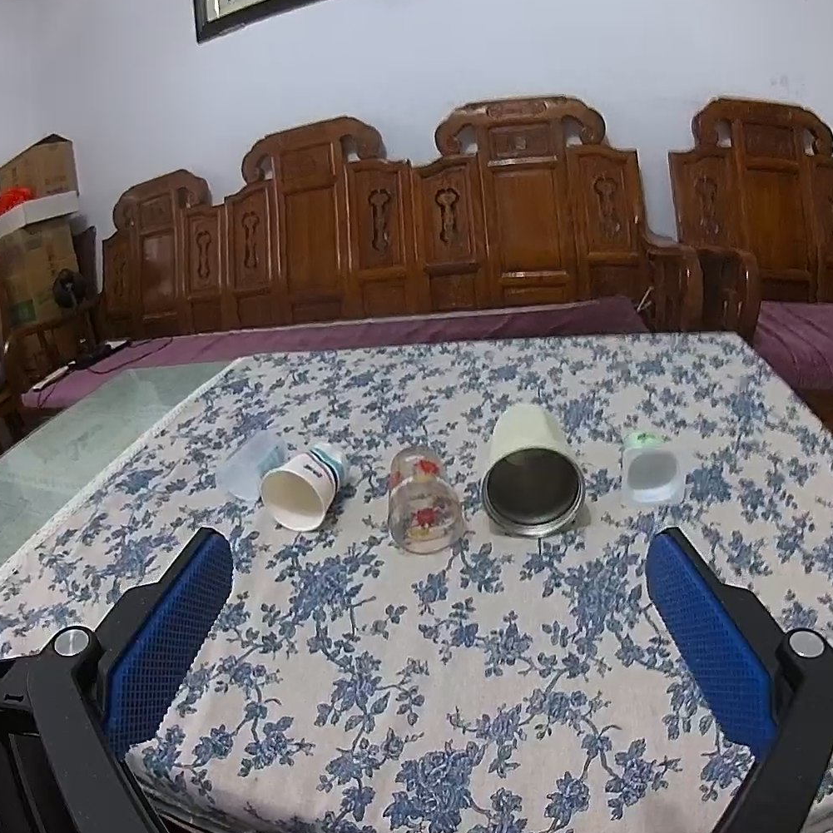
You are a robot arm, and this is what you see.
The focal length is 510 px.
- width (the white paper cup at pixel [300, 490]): 6.4cm
